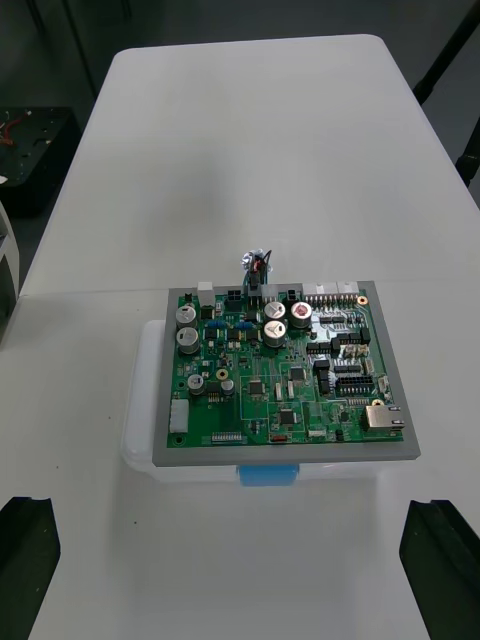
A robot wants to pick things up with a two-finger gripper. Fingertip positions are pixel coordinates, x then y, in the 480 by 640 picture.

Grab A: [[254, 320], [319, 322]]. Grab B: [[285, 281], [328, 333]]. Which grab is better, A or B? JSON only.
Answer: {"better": "A", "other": "slips"}

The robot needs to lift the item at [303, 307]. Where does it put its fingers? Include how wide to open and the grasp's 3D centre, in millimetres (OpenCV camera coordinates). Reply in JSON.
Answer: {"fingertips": [[250, 323], [322, 331]], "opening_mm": 61, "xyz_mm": [44, 6, 335]}

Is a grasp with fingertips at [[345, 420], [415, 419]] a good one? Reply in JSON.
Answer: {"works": true}

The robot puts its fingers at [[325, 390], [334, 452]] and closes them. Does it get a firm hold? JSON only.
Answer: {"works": false, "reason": "misses"}

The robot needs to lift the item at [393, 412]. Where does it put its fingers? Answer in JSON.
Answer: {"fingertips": [[375, 396], [387, 447]]}

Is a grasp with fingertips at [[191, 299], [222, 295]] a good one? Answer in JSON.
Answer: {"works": true}

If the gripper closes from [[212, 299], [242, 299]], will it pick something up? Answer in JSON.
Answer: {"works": false, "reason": "finger_hits_object"}

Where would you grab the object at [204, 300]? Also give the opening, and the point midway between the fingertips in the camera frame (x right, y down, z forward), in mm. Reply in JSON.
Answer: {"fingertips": [[192, 297], [222, 297]], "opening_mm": 27, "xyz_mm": [-24, -21, 355]}

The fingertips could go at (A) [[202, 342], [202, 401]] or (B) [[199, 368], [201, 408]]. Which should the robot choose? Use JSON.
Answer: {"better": "B", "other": "blocked"}

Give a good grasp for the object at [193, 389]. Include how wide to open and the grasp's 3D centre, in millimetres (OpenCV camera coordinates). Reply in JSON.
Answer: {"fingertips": [[200, 369], [200, 407]], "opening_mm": 33, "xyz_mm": [-27, 52, 310]}

